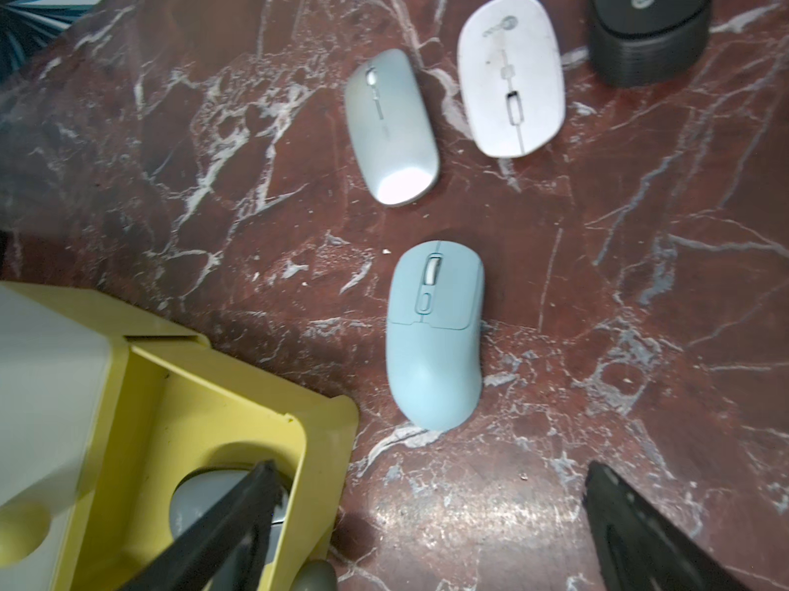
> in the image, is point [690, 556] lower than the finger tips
yes
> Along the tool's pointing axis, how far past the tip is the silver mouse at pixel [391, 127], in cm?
18.4
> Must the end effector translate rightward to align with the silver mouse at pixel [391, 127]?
no
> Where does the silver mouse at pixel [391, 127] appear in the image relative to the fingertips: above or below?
above
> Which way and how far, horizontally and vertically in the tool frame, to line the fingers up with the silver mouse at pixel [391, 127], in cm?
left 2.7 and up 8.0
